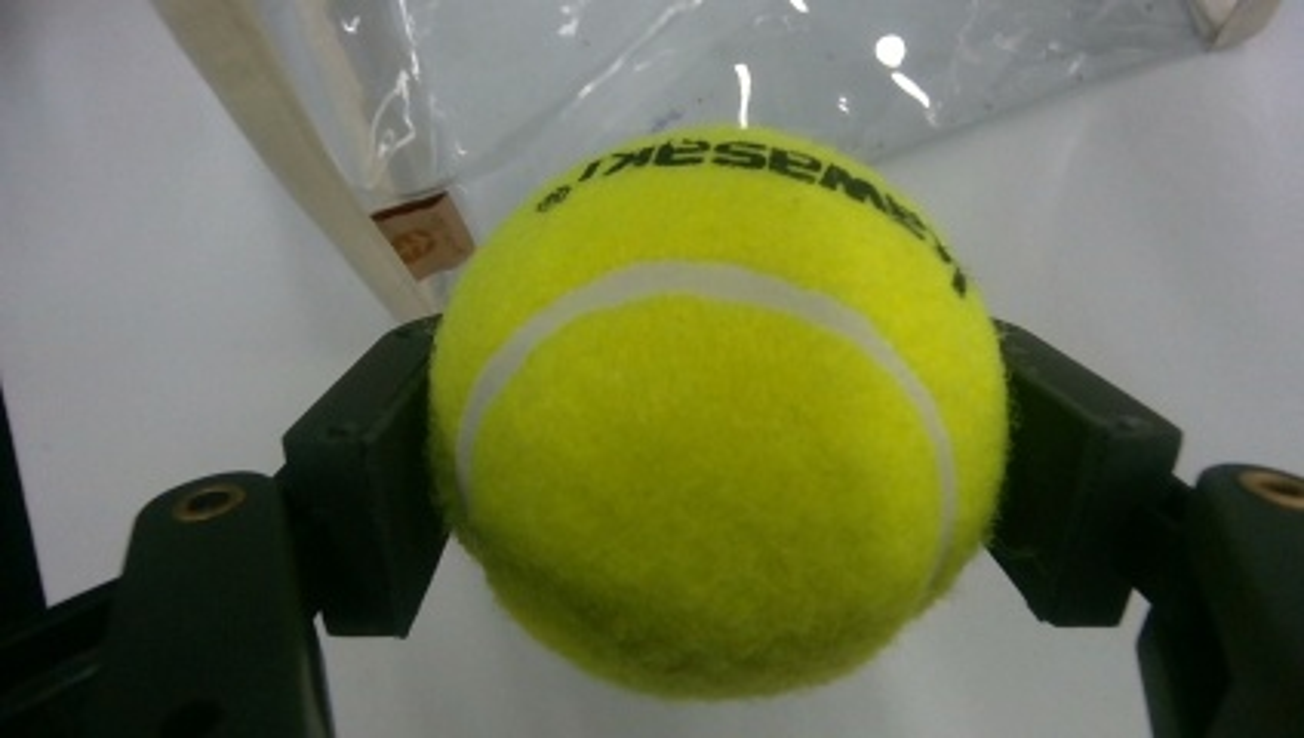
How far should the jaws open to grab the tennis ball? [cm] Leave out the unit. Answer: 6.3
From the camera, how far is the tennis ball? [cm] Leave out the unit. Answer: 6.3
